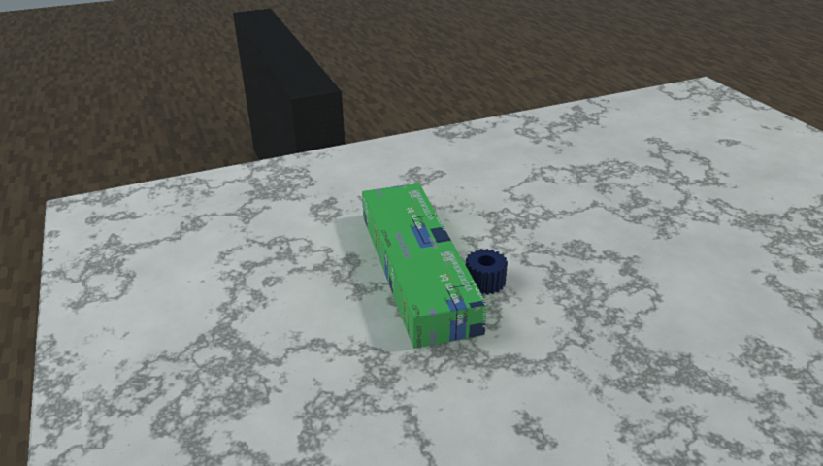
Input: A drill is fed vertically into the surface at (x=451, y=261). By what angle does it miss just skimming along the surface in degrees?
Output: 90
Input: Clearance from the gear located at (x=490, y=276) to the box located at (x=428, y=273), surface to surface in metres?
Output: 0.006
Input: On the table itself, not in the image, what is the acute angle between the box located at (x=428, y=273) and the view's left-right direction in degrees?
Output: 75
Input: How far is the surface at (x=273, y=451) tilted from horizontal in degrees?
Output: 0
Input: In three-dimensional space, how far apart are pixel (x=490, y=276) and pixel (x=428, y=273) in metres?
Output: 0.054
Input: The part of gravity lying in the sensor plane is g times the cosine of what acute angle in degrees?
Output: 35
